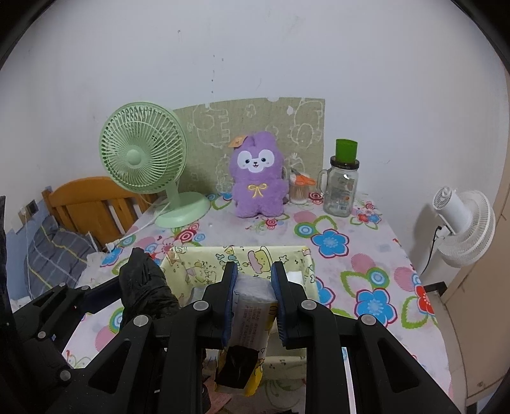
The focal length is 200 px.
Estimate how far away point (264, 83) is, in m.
0.43
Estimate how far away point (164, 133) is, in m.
0.33
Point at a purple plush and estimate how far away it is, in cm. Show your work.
Position in the image: (259, 190)
Endpoints: (233, 178), (281, 172)
Size in the image = sqrt((281 - 233)^2 + (178 - 172)^2) = 48 px
True size ≈ 12.0 cm
Depth = focal length * true size / size in the image = 200 * 12.0 / 48 = 50.0 cm
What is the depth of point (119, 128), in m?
0.30
